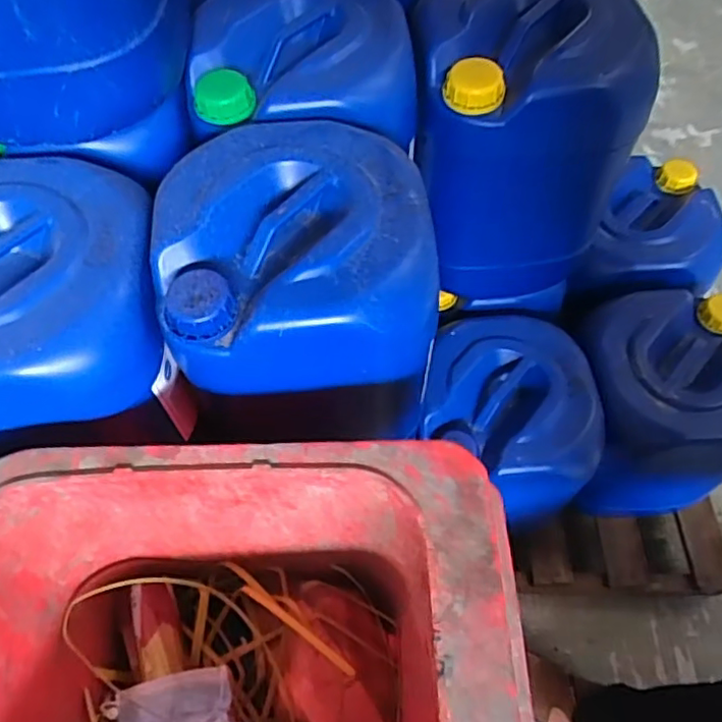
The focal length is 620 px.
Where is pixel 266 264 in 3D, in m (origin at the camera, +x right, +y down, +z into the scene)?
(-0.097, -0.099, 0.628)

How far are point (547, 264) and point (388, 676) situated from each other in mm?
635

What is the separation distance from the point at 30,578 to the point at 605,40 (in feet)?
2.92

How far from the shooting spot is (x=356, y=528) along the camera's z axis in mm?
678

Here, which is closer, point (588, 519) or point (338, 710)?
point (338, 710)

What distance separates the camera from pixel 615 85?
0.74m

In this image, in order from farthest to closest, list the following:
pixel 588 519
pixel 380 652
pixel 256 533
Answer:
pixel 588 519
pixel 380 652
pixel 256 533

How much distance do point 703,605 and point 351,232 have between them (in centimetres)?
118.0

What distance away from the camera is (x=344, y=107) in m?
0.72

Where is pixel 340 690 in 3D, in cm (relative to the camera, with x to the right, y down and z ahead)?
(-2.5, 39.9, 74.7)

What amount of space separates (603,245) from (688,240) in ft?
0.49

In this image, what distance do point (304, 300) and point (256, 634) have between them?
479mm

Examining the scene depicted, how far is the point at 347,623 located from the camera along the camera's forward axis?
80.0 centimetres

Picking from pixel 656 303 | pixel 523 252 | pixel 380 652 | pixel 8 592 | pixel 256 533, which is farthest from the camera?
pixel 656 303

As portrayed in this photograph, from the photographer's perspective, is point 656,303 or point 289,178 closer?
point 289,178

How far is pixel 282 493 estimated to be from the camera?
0.58 metres

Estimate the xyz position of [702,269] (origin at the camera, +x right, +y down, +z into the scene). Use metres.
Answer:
(0.604, -0.163, 1.118)

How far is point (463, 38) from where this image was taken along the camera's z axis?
0.78m

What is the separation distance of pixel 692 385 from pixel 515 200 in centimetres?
42.0

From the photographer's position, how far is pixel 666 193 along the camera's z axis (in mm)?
1216

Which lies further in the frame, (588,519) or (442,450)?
(588,519)

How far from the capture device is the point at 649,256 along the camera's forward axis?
3.667ft

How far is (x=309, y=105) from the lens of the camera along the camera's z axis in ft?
2.35
